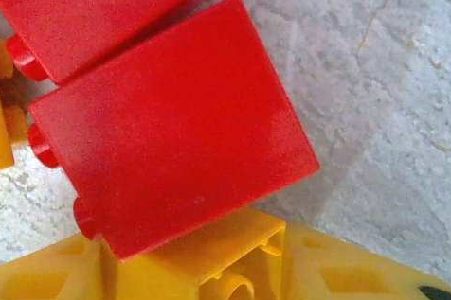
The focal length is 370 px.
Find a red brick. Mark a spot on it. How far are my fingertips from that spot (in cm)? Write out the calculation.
Where the fingertips would meet: at (192, 248), depth ≈ 9.3 cm
Red brick: at (168, 136), depth ≈ 6.0 cm
Ahead = object depth - fingertip depth = 6.0 - 9.3 = -3.3 cm
Right of the fingertips ≈ -0.4 cm
Down from the fingertips ≈ -3.1 cm
Distance = sqrt(ahead^2 + right^2 + down^2) = sqrt((-3.3)^2 + (-0.4)^2 + (-3.1)^2) = 4.5 cm
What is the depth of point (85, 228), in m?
0.066
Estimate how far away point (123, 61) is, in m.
0.058
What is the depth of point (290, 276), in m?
0.070
